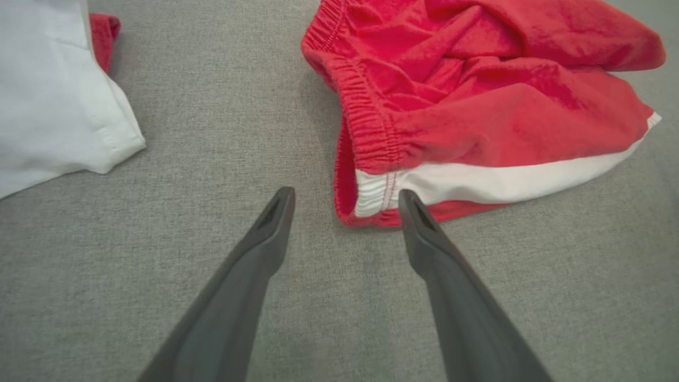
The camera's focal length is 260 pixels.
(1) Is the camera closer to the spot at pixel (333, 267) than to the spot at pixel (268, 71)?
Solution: yes
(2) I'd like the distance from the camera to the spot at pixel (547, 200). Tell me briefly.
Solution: The spot at pixel (547, 200) sits about 172 mm away.
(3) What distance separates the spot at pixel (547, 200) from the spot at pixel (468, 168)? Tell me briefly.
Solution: Close to 90 mm.
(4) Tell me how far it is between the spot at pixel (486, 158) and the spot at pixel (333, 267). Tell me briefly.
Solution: Roughly 99 mm.
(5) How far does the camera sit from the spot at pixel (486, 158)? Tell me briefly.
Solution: Close to 134 mm.
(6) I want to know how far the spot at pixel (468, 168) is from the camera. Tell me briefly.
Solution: Somewhere near 130 mm.
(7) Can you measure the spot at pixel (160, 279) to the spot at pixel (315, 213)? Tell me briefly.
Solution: My estimate is 83 mm.
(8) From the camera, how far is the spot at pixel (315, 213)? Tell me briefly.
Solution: 146 mm.
